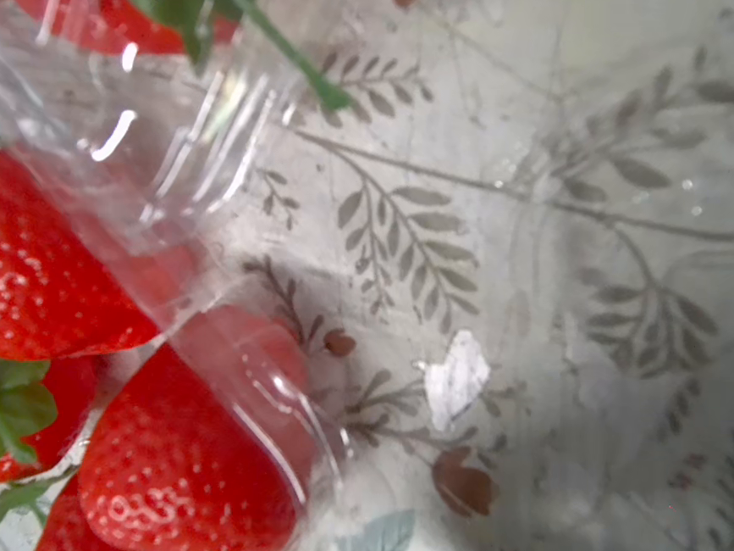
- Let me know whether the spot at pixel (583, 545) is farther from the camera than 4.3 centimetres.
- yes
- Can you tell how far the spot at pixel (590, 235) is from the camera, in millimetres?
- 82 millimetres
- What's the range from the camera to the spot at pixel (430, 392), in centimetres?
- 10.1 centimetres
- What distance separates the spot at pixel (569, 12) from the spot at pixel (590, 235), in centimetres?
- 2.8 centimetres
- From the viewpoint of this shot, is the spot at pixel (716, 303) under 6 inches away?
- yes
